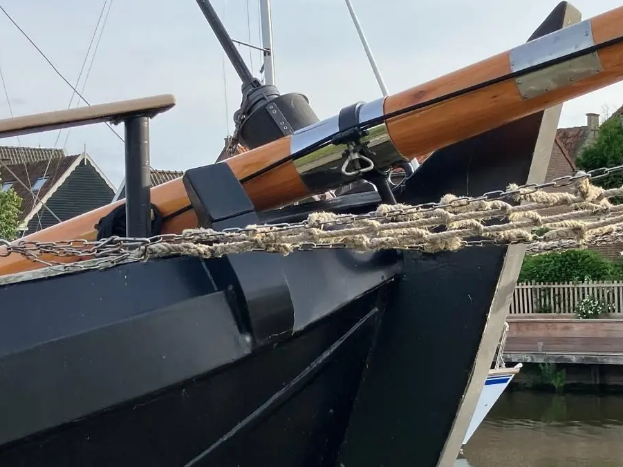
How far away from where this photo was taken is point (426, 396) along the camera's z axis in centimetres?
281

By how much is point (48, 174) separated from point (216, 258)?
1925 cm

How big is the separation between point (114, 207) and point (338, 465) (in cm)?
122

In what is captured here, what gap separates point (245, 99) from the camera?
11.1 ft

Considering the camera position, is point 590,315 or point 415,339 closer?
point 415,339

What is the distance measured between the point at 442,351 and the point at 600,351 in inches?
521

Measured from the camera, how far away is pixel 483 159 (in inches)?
108

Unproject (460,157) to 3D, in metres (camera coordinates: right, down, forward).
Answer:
(0.49, -0.25, 2.78)

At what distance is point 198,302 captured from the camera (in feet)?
7.27

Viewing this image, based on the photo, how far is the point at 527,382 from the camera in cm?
1586

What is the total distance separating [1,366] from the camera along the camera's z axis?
1965 millimetres

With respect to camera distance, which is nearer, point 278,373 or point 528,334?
point 278,373

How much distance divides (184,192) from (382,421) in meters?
1.00

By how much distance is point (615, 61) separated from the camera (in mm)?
2283

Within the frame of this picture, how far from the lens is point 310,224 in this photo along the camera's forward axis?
2.26 meters

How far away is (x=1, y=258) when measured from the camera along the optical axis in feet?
10.6

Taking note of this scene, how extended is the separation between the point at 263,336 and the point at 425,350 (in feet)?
2.31

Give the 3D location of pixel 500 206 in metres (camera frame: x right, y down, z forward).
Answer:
(0.48, -0.07, 2.13)

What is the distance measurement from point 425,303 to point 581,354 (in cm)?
1318

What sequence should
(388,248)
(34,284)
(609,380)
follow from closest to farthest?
(34,284)
(388,248)
(609,380)

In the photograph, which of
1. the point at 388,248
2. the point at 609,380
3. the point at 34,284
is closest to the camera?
the point at 34,284

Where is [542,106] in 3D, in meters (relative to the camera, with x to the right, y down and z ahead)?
(0.67, -0.37, 2.47)

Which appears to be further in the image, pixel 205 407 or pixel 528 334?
pixel 528 334
